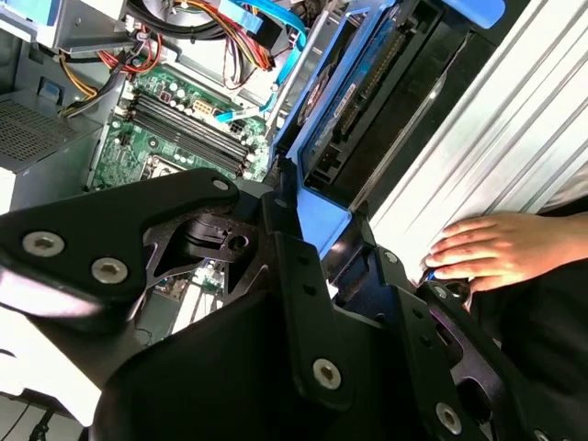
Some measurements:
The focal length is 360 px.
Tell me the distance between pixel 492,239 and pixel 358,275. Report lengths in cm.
approx 39 centimeters

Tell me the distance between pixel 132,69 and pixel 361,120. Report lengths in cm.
approx 30 centimeters

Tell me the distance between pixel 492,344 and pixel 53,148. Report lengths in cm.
approx 37 centimeters

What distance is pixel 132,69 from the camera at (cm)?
It's roughly 35 centimeters from the lens.

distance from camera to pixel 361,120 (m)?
Around 0.14 meters.

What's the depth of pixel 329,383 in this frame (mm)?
Estimated at 64 millimeters.

